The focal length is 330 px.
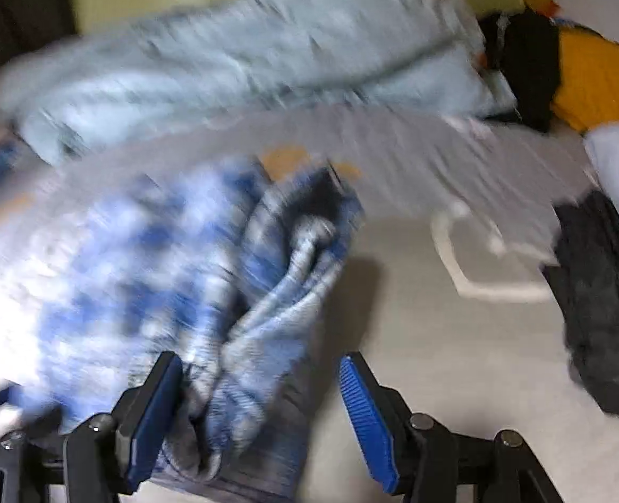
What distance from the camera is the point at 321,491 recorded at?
0.452 feet

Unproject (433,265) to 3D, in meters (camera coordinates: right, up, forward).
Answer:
(0.102, -0.010, 0.254)

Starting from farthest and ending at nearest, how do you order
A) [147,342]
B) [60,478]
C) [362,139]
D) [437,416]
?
[362,139], [437,416], [147,342], [60,478]

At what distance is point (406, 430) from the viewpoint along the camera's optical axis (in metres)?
0.074

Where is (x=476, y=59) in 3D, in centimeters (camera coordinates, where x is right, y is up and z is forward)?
(33.6, 37.0, 49.0)

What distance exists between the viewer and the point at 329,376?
191 millimetres

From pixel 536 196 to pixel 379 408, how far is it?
0.366 metres

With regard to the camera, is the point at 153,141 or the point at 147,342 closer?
the point at 147,342

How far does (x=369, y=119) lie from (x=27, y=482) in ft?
1.865

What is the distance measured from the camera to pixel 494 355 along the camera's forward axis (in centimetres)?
18.7

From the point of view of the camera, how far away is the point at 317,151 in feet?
1.428

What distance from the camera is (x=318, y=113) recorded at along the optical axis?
54.5 cm

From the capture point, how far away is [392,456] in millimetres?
66

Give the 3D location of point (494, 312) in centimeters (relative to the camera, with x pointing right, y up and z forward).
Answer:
(13.9, -4.2, 21.2)

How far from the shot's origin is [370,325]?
8.54 inches

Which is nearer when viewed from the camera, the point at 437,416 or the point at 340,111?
the point at 437,416

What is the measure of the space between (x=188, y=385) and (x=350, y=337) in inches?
4.96

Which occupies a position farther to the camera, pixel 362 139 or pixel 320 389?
pixel 362 139

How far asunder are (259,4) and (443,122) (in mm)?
415

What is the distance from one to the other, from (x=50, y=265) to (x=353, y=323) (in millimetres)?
364

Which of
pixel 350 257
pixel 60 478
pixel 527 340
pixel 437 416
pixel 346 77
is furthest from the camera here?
pixel 346 77

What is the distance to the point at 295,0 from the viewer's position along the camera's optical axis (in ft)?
1.641

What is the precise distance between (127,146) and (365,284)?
1.858 ft
